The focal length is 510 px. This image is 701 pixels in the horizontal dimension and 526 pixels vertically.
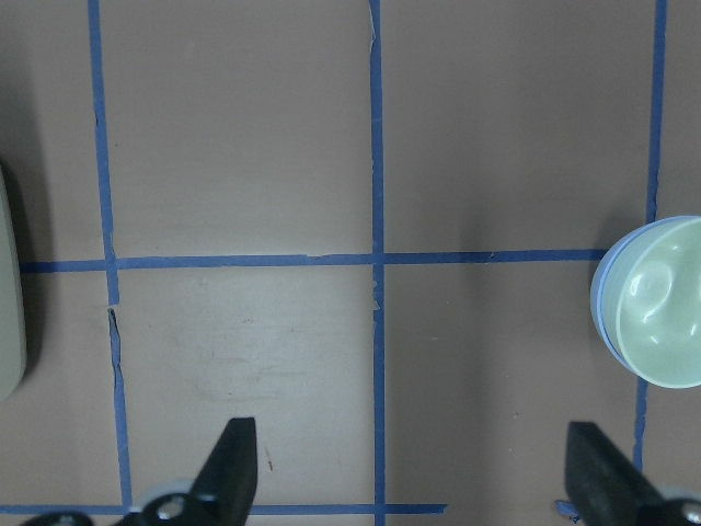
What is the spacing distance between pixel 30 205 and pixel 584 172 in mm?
495

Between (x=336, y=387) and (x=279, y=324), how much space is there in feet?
0.258

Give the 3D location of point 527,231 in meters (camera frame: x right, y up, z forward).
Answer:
(0.154, 0.030, 0.451)

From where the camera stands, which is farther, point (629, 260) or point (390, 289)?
point (390, 289)

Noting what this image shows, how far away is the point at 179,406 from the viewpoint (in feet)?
1.567

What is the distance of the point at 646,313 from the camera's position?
17.37 inches

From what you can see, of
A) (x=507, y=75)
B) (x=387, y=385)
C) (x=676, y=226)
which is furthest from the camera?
(x=387, y=385)

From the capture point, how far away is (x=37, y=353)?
475mm

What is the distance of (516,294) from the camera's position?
1.501ft

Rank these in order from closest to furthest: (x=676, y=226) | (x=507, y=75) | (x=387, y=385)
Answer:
(x=676, y=226) < (x=507, y=75) < (x=387, y=385)

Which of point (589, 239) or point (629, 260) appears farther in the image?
point (589, 239)

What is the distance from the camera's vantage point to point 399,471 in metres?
0.480

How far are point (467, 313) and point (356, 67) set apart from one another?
0.238 m

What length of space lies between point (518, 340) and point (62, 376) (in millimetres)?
425

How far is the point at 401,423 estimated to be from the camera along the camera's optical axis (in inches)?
18.65

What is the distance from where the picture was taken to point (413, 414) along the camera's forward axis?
1.550ft

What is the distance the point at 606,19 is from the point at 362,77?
212 millimetres

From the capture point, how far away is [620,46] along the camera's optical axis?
0.430 metres

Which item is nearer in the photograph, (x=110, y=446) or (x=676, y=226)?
(x=676, y=226)

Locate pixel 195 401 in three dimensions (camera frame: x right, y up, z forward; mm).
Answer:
(-148, -128, 477)

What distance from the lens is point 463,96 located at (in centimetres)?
43.8

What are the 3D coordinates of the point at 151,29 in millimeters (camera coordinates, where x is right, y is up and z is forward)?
(-174, 204, 438)

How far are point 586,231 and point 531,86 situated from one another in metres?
0.136
